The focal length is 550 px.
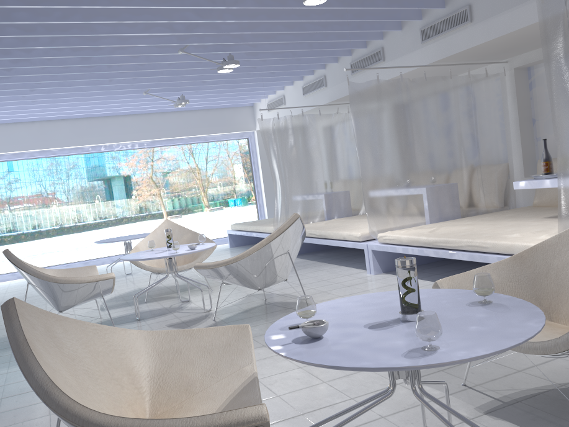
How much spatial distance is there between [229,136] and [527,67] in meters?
5.50

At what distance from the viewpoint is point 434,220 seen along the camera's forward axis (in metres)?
5.60

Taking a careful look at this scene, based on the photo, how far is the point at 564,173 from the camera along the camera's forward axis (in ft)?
11.0

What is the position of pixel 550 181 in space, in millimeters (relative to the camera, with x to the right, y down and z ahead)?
(2054, -246, 4280)

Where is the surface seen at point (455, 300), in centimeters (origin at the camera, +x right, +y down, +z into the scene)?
(57, 29, 183)

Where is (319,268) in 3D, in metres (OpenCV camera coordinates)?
(0.38, 0.61, 6.07)

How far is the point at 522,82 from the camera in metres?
6.01

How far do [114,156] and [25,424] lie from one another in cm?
880

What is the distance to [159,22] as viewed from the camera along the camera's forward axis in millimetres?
4941

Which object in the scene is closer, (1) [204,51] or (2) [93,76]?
(1) [204,51]

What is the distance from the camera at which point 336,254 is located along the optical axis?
7.00 metres

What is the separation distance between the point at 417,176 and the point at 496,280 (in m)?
3.15

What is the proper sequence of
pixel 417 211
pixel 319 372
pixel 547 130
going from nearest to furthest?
pixel 319 372
pixel 417 211
pixel 547 130

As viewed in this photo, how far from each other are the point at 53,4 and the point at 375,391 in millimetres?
3417

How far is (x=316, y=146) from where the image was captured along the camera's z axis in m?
7.53

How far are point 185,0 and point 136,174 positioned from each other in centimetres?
715

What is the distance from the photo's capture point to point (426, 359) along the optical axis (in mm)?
1320

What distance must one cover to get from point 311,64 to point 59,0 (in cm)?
410

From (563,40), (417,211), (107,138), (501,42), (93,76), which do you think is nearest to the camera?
(563,40)

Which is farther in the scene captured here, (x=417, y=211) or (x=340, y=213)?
(x=340, y=213)

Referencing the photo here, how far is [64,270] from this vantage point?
191 inches

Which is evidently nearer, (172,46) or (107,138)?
(172,46)

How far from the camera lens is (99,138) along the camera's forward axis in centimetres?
909
